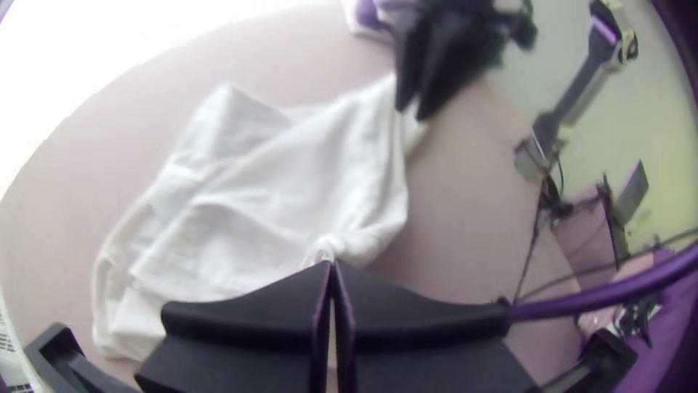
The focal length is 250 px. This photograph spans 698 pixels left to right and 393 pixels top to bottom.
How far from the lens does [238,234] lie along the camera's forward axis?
0.647ft

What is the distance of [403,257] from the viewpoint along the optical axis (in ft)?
0.912

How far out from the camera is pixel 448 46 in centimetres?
13.8

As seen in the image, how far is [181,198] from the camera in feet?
0.684

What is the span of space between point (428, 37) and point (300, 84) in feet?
0.739

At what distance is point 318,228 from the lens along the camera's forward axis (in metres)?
0.217

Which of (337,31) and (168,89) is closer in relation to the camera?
(168,89)

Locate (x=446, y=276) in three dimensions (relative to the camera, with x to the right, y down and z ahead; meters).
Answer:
(0.143, 0.094, 0.281)

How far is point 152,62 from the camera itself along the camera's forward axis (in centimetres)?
31.3

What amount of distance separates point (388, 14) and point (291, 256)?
50.3 cm

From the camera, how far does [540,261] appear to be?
1.115 feet

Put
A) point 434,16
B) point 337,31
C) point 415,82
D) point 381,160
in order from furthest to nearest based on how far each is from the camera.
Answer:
point 337,31
point 381,160
point 415,82
point 434,16

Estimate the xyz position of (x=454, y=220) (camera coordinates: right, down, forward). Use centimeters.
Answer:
(17.0, 2.6, 31.8)

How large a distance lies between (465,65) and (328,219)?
17.1 centimetres

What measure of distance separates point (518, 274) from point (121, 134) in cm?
64.0

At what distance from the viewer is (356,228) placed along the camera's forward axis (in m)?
0.210

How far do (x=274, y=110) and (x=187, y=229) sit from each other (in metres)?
0.172

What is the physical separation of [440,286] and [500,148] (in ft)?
1.114

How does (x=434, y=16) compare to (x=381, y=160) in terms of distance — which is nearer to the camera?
(x=434, y=16)

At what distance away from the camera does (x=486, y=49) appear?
13.3cm

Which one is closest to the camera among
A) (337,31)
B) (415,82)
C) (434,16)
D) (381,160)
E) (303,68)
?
(434,16)

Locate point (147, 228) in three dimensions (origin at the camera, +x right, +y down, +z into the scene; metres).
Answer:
(-0.186, 0.028, 0.203)

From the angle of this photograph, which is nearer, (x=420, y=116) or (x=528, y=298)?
(x=420, y=116)
